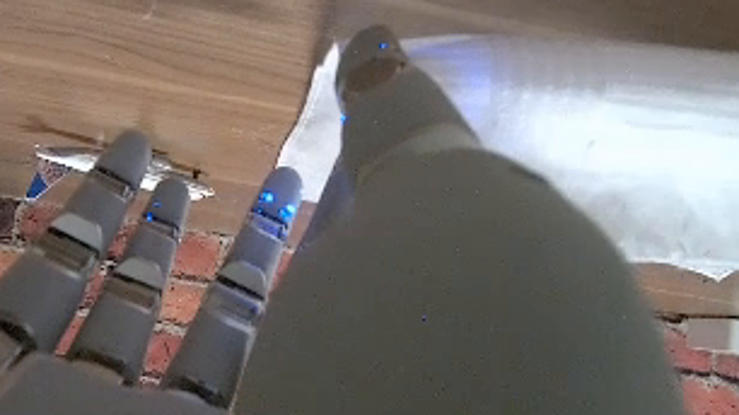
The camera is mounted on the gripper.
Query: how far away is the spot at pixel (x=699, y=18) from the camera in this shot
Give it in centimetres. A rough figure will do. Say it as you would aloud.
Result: Nineteen centimetres
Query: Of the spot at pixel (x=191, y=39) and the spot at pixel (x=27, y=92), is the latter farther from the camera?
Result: Yes
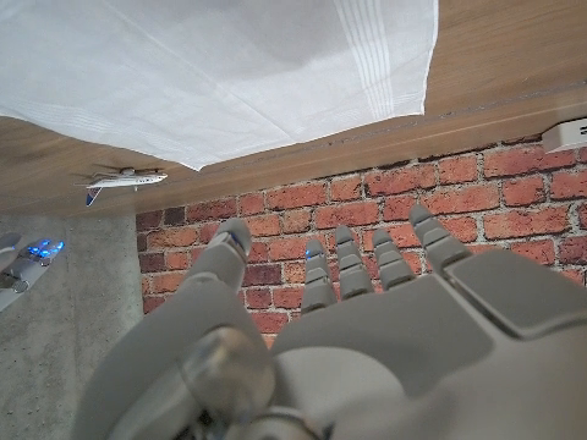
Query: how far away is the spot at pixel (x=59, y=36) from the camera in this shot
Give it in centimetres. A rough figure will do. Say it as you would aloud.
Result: Twenty-one centimetres
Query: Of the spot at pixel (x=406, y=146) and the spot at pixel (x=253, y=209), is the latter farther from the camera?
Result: Yes
